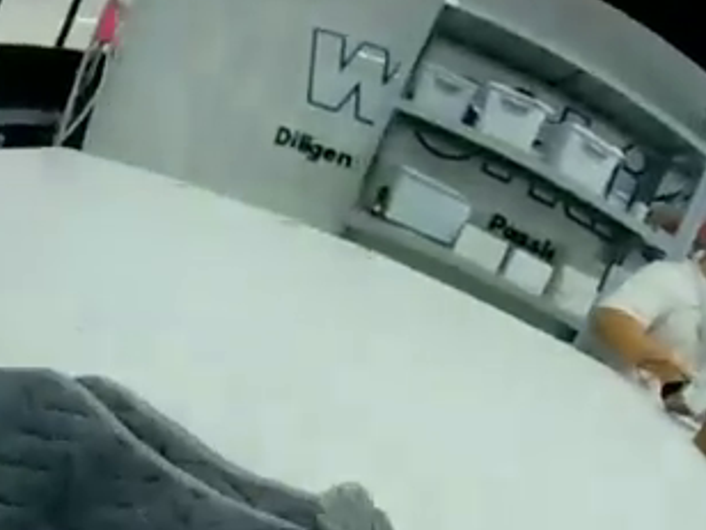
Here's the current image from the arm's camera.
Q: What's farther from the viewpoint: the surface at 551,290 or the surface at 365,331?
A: The surface at 551,290, I'd say.
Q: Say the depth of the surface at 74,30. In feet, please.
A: Looks like 10.2 feet.
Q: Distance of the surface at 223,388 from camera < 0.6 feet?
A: no
